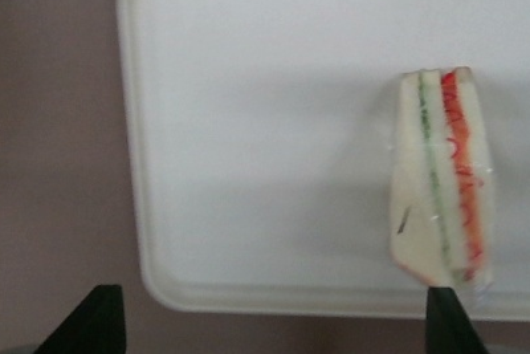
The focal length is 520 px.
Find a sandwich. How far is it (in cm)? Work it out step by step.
Location: (443, 195)
Opposite edges: (391, 180), (492, 180)
Size in pixels = 492 - 391 = 101 px
Real size ≈ 6.3 cm
Distance = focal length × real size / size in pixels = 520 × 6.3 / 101 = 32.4 cm
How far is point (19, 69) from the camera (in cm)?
37.1
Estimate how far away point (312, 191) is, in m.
0.388
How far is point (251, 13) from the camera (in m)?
0.354
